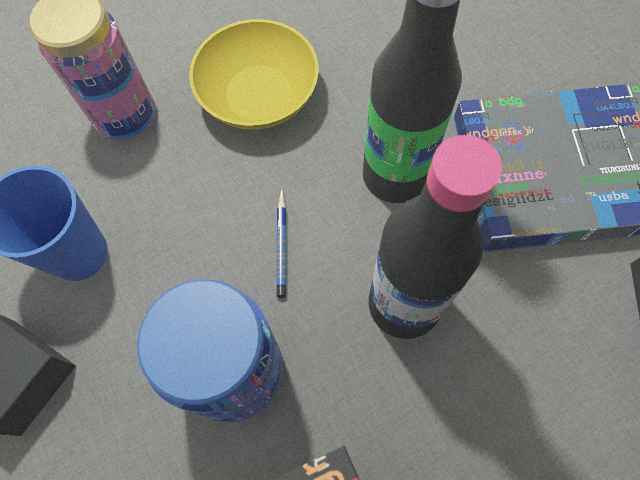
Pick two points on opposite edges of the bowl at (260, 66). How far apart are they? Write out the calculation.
Actual size ≈ 11.1 cm
Endpoints: (212, 115), (296, 31)
Size in pixels = sqrt((296 - 212)^2 + (115 - 31)^2) = 119 px
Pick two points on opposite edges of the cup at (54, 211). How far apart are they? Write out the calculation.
Actual size ≈ 8.2 cm
Endpoints: (54, 170), (54, 275)
Size in pixels = 275 - 170 = 105 px
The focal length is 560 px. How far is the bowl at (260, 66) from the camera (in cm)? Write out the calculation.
Depth = focal length * actual size / size in pixels = 560 * 11.1 / 119 = 52.2 cm
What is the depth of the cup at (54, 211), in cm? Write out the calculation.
Depth = focal length * actual size / size in pixels = 560 * 8.2 / 105 = 43.7 cm
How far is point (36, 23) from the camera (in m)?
0.41
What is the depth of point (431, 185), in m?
0.26
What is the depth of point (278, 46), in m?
0.54
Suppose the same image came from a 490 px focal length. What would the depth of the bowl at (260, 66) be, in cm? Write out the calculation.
Depth = focal length * actual size / size in pixels = 490 * 11.1 / 119 = 45.7 cm
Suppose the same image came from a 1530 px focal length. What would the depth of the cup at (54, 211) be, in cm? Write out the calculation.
Depth = focal length * actual size / size in pixels = 1530 * 8.2 / 105 = 119.5 cm
